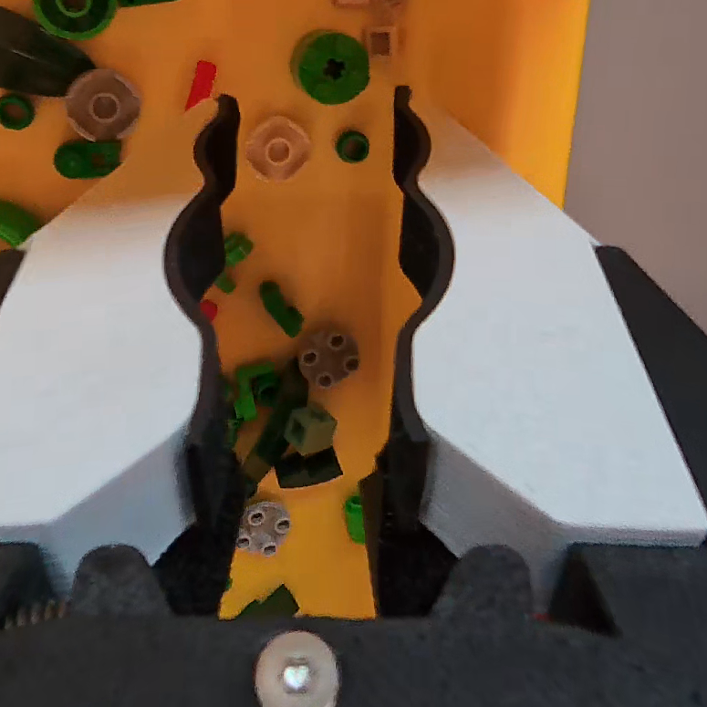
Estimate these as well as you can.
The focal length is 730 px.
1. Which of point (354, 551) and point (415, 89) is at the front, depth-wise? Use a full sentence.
Out of point (354, 551) and point (415, 89), closest to the camera is point (415, 89).
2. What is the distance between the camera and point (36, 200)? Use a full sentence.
From the viewpoint of this photo, point (36, 200) is 0.155 meters away.
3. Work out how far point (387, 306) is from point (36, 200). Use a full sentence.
The estimated distance from point (36, 200) to point (387, 306) is 0.087 meters.
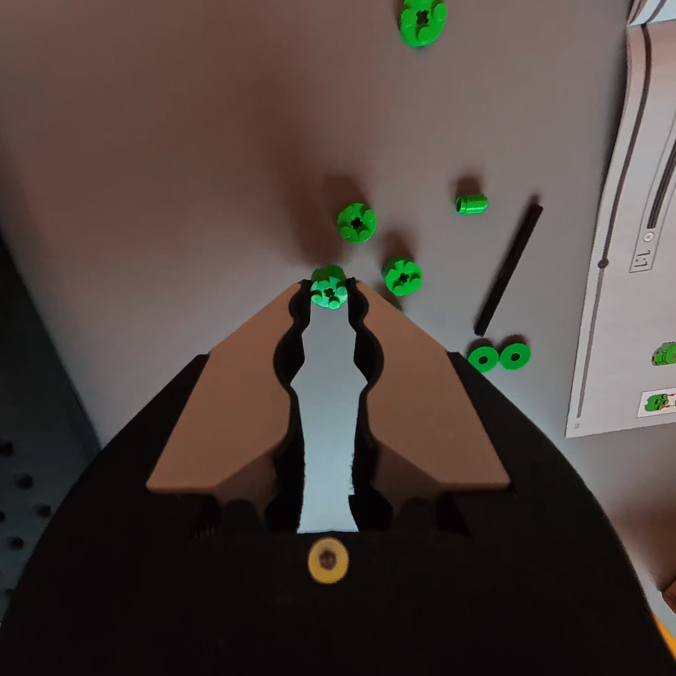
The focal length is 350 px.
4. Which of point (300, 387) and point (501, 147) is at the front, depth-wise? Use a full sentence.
Out of point (300, 387) and point (501, 147), closest to the camera is point (501, 147).
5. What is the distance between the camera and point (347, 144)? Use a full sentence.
From the viewpoint of this photo, point (347, 144) is 0.135 meters away.
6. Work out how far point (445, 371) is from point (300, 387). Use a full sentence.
The estimated distance from point (300, 387) to point (445, 371) is 0.108 meters.
